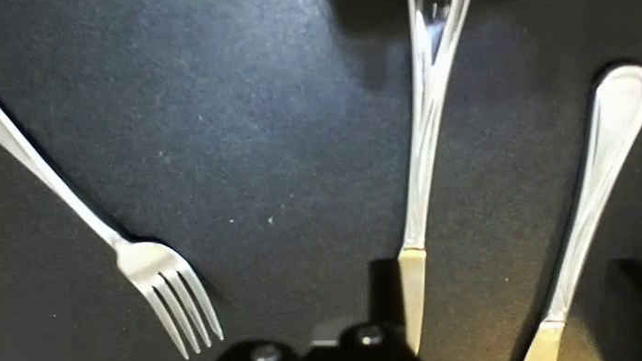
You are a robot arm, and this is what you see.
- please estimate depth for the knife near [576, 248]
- Around 27.8 cm
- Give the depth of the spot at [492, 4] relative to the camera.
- Around 23.9 cm
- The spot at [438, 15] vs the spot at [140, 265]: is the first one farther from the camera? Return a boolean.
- False
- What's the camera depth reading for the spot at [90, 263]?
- Around 30.0 cm
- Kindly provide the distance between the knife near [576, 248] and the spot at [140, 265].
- Around 18.5 cm
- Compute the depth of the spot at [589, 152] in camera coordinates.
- Around 25.8 cm
